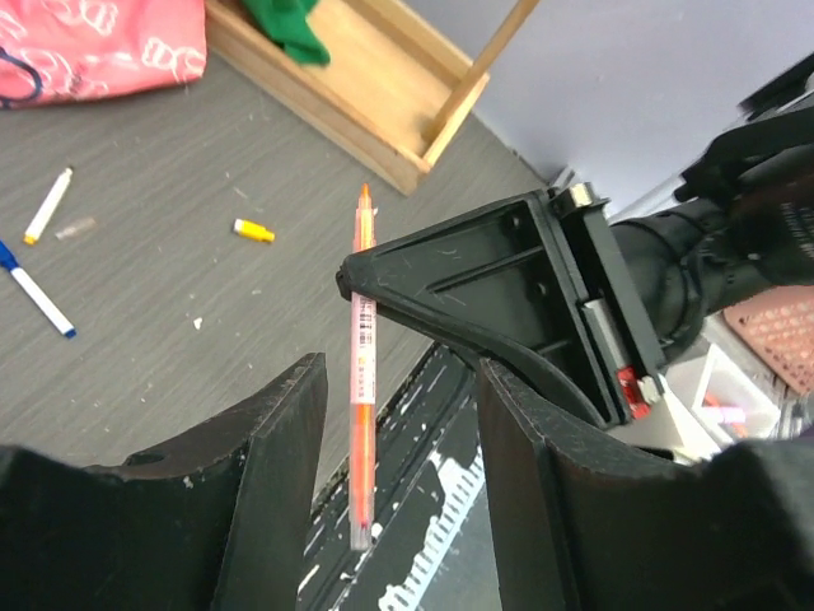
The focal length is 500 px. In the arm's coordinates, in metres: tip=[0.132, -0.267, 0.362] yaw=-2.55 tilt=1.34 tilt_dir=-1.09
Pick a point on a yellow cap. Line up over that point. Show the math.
Yellow cap: pixel (249, 229)
Going straight down, the gripper lands at: (345, 401)
Error right in the image ≈ -0.021 m
Error up in the image ≈ 0.241 m
Image right, in the arm's axes = (cos(yaw), sin(yaw)) = (cos(-2.55), sin(-2.55)) = (-0.830, -0.558)
Image up, in the arm's axes = (-sin(yaw), cos(yaw)) = (0.558, -0.830)
Move = error right · image right + error up · image up = -0.021 · (-0.830, -0.558) + 0.241 · (0.558, -0.830) = (0.152, -0.188) m
Goal = tip + move = (0.132, -0.267) + (0.152, -0.188) = (0.284, -0.455) m
Length of the move = √(0.152² + (-0.188)²) = 0.242 m
Lined up before moving (within 0.02 m)? 0.242 ≥ 0.02, so no
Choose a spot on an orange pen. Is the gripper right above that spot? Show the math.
Orange pen: pixel (363, 340)
Going straight down, the gripper lands at: (345, 401)
Error right in the image ≈ 0.003 m
Error up in the image ≈ 0.023 m
Image right, in the arm's axes = (cos(yaw), sin(yaw)) = (cos(-2.55), sin(-2.55)) = (-0.830, -0.558)
Image up, in the arm's axes = (-sin(yaw), cos(yaw)) = (0.558, -0.830)
Move = error right · image right + error up · image up = 0.003 · (-0.830, -0.558) + 0.023 · (0.558, -0.830) = (0.010, -0.021) m
Goal = tip + move = (0.132, -0.267) + (0.010, -0.021) = (0.142, -0.288) m
Length of the move = √(0.010² + (-0.021)²) = 0.023 m
Lined up (within 0.02 m)? 0.023 ≥ 0.02, so no
